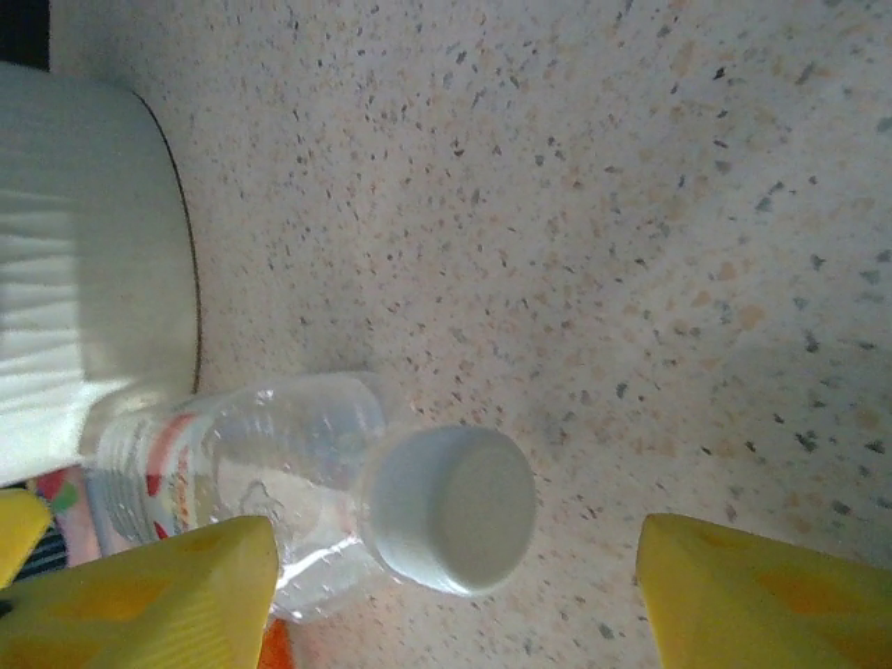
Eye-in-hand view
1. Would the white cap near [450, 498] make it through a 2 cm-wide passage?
no
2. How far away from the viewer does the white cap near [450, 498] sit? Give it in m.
0.096 m
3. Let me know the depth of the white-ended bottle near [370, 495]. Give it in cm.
10.6 cm
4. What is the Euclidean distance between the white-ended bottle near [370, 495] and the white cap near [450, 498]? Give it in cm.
1.9 cm
